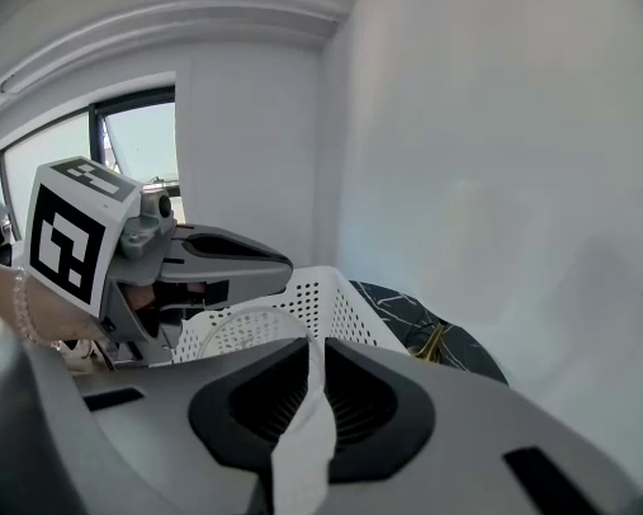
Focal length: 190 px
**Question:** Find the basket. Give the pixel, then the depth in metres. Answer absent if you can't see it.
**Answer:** 315,293, 0.336m

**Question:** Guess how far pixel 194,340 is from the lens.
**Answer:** Pixel 194,340 sits about 0.252m away.

